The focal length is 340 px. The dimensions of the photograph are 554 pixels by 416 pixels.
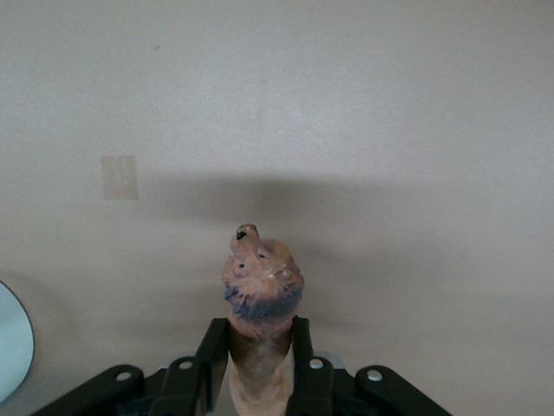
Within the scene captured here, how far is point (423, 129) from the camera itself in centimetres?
22.1

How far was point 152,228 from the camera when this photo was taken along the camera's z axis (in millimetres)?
229

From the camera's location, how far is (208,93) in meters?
0.21

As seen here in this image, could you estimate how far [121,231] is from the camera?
22.8 cm

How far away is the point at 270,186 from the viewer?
0.740ft

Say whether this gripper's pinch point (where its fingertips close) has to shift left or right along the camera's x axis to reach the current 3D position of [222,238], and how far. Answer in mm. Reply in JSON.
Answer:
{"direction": "left", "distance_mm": 29}

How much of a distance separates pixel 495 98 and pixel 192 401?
24.4cm

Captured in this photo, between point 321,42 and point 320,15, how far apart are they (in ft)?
0.05

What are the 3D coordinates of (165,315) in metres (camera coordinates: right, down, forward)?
(-0.081, 0.074, 0.239)

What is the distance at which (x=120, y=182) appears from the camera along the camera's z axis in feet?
0.73

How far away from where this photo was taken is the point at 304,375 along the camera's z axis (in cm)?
11.1

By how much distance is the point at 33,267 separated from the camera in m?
0.23

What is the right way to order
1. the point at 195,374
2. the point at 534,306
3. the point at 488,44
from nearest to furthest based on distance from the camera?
the point at 195,374
the point at 488,44
the point at 534,306

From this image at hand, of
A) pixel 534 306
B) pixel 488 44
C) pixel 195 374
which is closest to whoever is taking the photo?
pixel 195 374

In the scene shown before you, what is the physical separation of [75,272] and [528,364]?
0.34 meters

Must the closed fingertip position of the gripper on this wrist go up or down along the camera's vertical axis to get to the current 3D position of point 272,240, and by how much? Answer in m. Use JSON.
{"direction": "up", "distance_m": 0.050}

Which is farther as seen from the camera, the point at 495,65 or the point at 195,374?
the point at 495,65

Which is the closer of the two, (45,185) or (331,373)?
(331,373)

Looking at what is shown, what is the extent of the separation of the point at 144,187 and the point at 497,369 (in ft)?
0.95

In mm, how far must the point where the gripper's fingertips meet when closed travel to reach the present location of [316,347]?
97

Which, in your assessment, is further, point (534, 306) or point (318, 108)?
point (534, 306)

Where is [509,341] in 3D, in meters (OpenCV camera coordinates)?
(0.171, 0.096, 0.247)

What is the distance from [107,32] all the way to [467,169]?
25.0 centimetres

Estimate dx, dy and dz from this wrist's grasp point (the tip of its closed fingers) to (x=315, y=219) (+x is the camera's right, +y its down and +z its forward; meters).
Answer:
(0.035, -0.057, 0.065)

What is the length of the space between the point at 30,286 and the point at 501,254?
33.3 cm

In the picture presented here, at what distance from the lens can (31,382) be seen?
246 millimetres

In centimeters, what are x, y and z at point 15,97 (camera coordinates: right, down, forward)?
(-16.9, -7.3, 21.3)
